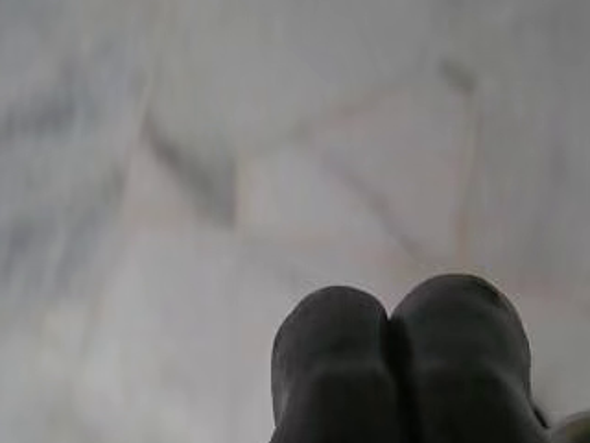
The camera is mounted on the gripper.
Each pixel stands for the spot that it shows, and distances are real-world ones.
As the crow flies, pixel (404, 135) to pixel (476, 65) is 3 in.
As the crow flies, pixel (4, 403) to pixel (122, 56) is 13 in.
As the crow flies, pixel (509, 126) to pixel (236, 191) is 9 in.
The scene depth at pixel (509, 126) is 24 in.
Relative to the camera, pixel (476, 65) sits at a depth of 24 in.
